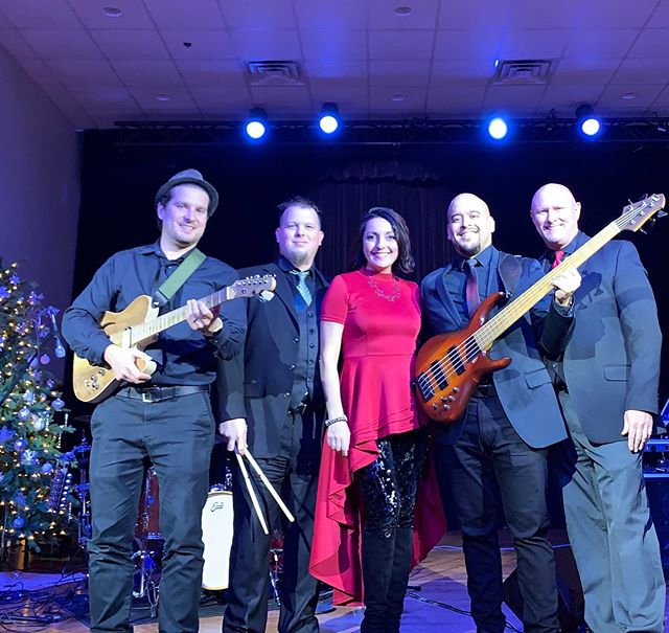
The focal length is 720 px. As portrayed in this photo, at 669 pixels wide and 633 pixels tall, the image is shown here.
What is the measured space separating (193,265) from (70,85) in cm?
520

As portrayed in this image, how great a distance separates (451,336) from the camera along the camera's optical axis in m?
2.62

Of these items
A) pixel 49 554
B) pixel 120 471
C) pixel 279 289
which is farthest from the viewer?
pixel 49 554

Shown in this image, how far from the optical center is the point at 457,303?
2.78 meters

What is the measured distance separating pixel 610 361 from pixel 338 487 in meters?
1.08

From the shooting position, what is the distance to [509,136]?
7.58m

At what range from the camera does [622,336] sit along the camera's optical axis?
262 cm

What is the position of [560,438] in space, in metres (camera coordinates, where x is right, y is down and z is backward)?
(0.78, 0.42, -2.51)

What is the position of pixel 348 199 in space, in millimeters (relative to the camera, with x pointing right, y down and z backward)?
(156, -1295, -8016)

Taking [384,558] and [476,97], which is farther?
[476,97]

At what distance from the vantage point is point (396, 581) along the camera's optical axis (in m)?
2.58

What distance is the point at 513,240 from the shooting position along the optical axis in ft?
25.8

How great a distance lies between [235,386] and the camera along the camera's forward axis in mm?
2705

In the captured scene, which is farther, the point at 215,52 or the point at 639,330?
the point at 215,52

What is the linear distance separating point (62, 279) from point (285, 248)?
5.41m

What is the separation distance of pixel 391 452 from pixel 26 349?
3.79 m

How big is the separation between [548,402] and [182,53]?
5.09 metres

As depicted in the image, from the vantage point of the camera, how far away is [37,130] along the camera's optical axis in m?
7.00

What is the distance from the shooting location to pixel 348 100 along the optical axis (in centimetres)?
732

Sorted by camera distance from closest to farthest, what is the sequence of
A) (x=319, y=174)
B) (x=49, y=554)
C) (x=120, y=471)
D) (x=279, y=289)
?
(x=120, y=471), (x=279, y=289), (x=49, y=554), (x=319, y=174)

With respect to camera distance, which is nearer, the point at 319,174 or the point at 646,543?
the point at 646,543

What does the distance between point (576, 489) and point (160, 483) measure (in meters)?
1.49

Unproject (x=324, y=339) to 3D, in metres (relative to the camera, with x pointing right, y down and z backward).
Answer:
(-0.04, 0.09, -2.68)
